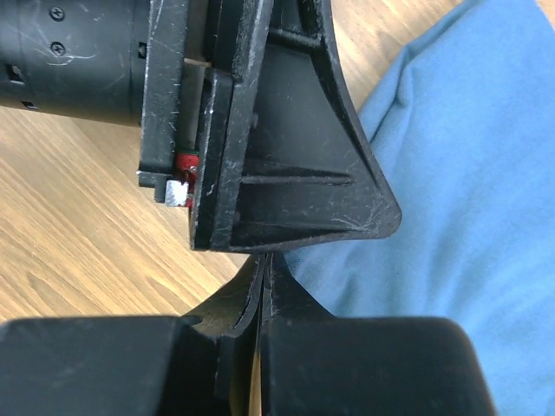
By what amount is the point at (172, 262) deeper than the point at (443, 31)? Give it in centimetres. Roughly is fine.

6

Not the pixel distance, the real one: how far is the point at (137, 260) from the point at (35, 60)? Give it in centimetres. Roughly is fine.

16

What's the camera depth reading for the point at (174, 130)? Give it in centimetres. Roughly is fine.

10

Please determine whether the point at (35, 60) is closer to the camera than the point at (323, 258).

Yes.

If you measured from the camera, would the point at (505, 262) or the point at (137, 260) be closer?

point at (505, 262)

